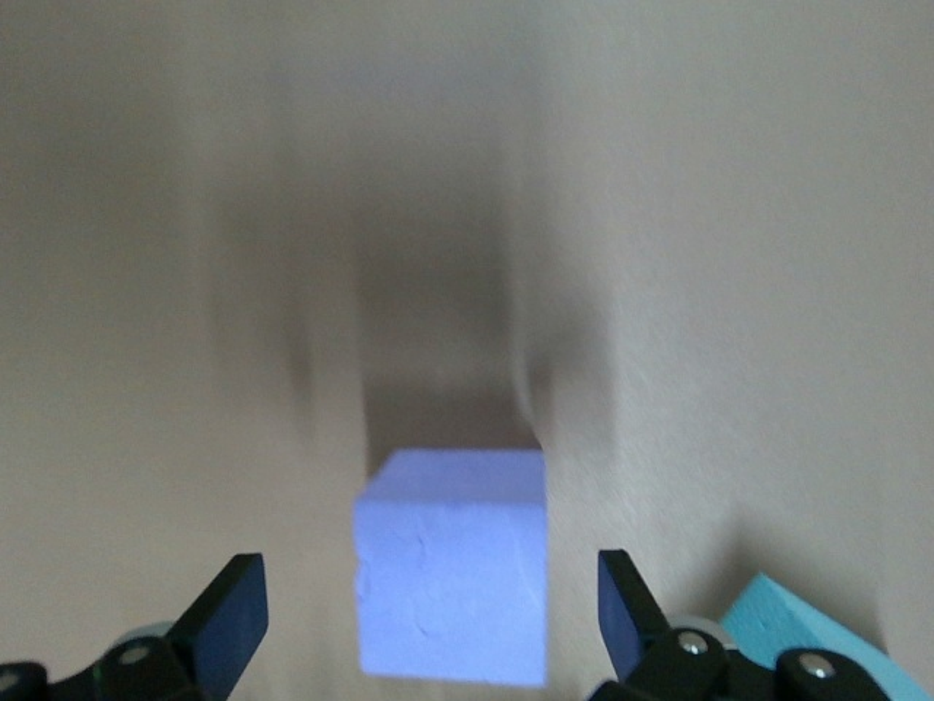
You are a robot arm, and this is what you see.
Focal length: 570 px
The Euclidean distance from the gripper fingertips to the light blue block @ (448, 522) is 12 mm.
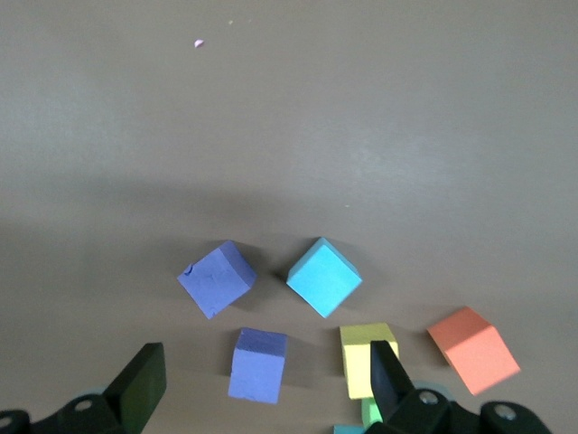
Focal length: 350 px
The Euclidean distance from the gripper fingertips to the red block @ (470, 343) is 301 mm.
